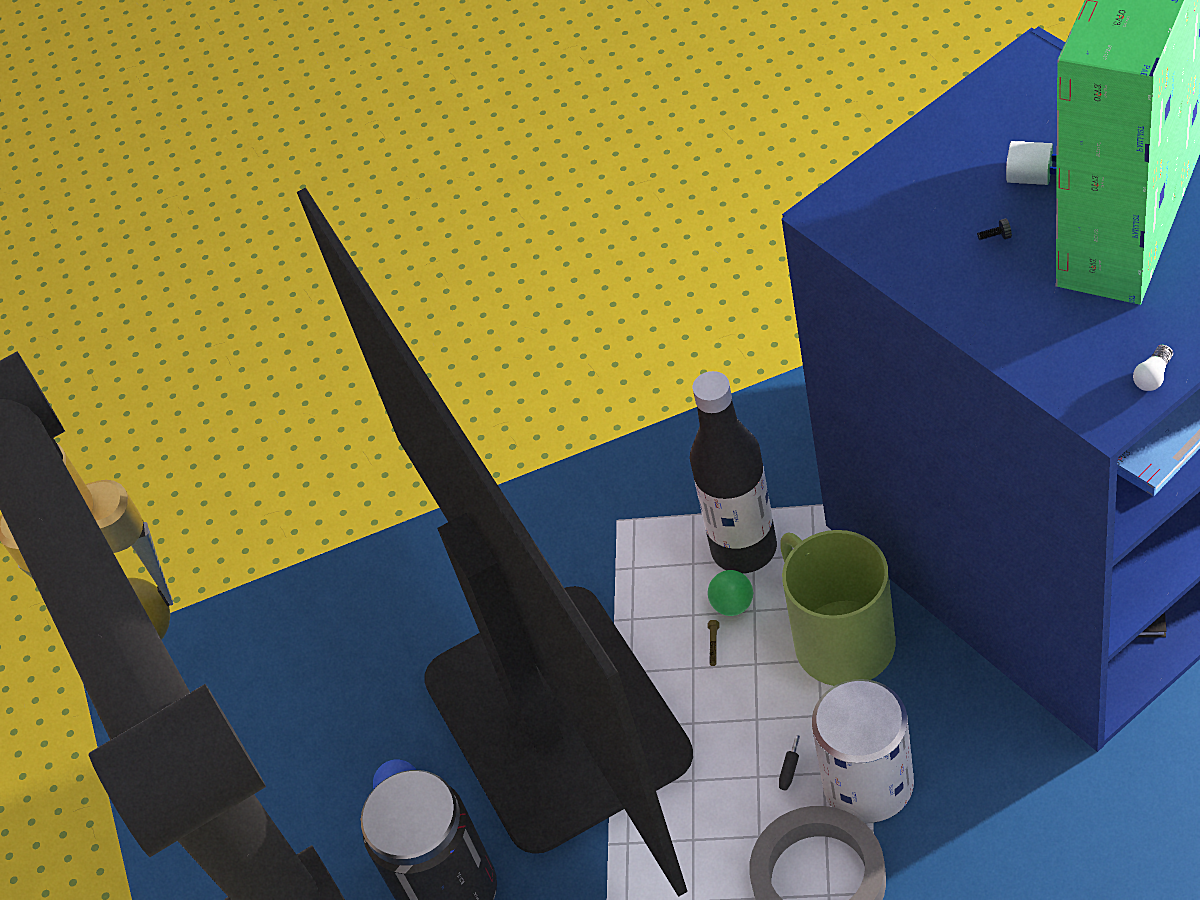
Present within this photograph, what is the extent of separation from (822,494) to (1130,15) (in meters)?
0.617

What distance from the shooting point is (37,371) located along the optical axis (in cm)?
338.2

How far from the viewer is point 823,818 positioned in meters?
1.651

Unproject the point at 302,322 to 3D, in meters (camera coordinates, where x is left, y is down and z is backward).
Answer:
(0.482, -0.206, -3.347)

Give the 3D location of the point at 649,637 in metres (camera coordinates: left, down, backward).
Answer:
(-0.043, 0.164, -1.810)

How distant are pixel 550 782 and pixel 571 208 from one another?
5.907ft

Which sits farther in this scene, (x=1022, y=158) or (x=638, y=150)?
(x=638, y=150)

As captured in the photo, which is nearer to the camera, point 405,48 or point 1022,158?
point 1022,158

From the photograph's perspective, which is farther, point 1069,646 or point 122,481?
point 122,481

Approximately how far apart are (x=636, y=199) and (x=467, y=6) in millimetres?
614

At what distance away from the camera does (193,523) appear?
123.41 inches

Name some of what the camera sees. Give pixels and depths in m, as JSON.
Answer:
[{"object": "monitor", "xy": [520, 631], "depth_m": 1.615}, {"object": "mug", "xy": [838, 588], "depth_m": 1.778}]

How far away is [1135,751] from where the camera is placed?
1.667 m

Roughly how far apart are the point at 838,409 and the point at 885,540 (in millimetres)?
151

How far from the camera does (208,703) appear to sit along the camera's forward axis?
114.6cm

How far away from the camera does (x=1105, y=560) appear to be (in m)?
1.452

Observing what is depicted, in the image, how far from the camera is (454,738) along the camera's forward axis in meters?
1.778

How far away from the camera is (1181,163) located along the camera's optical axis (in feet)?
4.715
